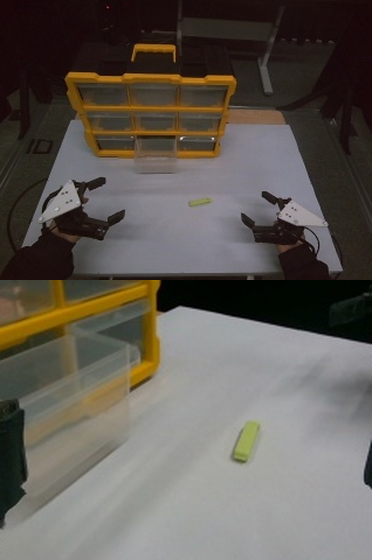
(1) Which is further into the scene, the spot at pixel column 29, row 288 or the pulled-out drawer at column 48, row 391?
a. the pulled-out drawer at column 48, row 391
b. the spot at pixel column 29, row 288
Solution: b
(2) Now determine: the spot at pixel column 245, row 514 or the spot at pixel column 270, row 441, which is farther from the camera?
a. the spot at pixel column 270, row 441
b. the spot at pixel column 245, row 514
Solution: a
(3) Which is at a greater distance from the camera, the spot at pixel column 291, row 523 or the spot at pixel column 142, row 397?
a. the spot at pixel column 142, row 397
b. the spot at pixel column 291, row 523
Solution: a
